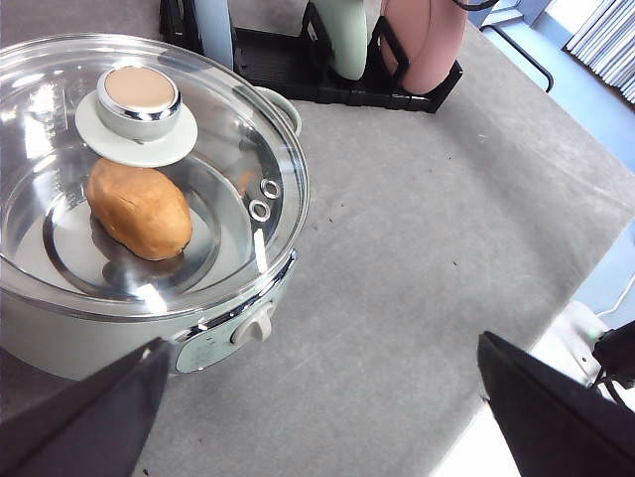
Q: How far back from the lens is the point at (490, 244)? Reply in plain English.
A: The z-distance from the camera to the point at (490, 244) is 602 mm.
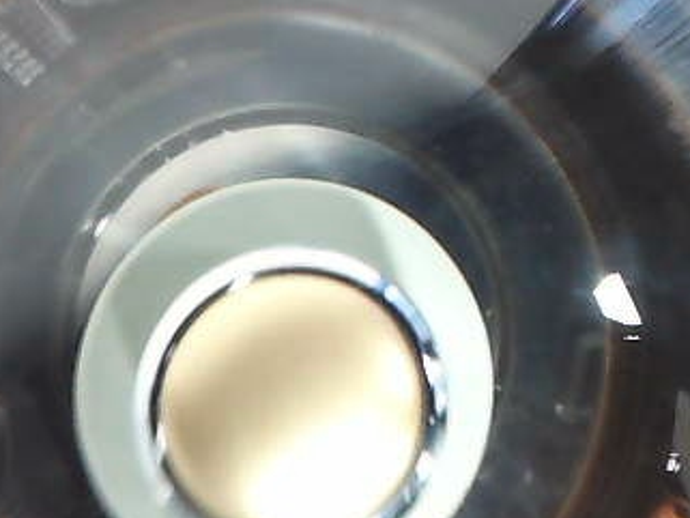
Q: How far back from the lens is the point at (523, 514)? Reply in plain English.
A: The z-distance from the camera to the point at (523, 514) is 293 mm.
